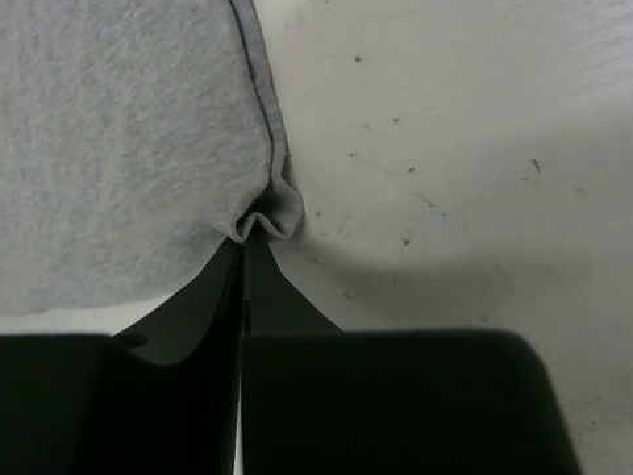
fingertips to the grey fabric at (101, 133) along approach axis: 7.0 centimeters.
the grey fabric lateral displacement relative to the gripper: Left 6.2 centimeters.
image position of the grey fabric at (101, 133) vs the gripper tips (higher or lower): Higher.
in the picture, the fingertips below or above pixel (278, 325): Above.
